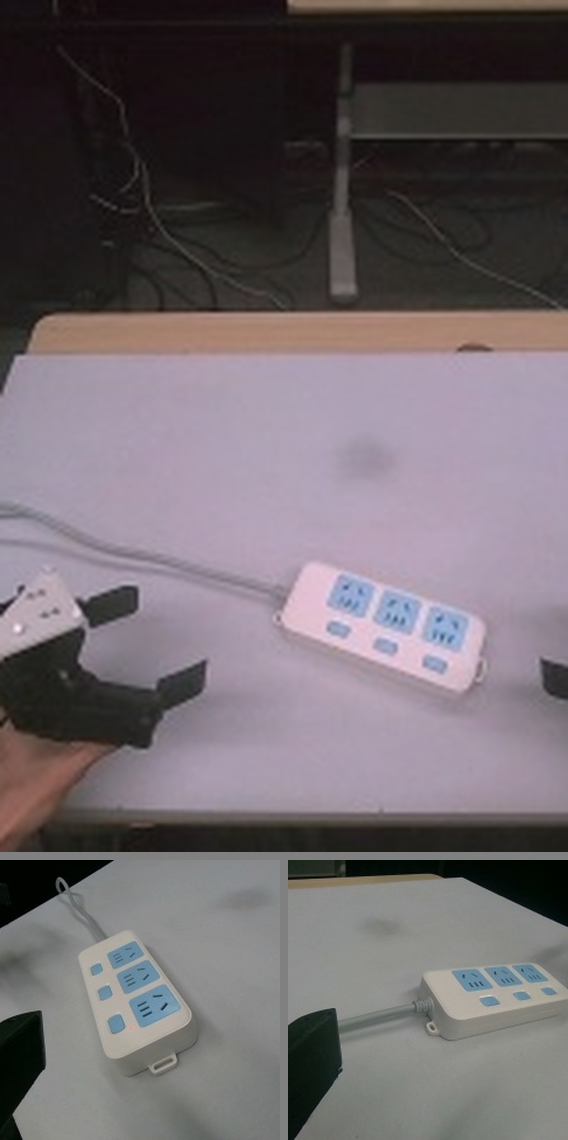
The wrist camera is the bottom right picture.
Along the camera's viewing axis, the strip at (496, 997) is 24.4 centimetres out.
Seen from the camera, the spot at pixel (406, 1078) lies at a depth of 19.3 centimetres.
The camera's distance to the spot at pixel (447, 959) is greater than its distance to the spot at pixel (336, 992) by 8.7 centimetres.
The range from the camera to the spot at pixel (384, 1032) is 22.3 centimetres.
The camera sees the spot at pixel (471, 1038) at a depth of 23.6 centimetres.
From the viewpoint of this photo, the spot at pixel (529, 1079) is 21.3 centimetres away.
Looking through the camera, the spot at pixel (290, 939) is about 30.1 centimetres away.
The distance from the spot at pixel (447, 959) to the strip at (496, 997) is 11.2 centimetres.
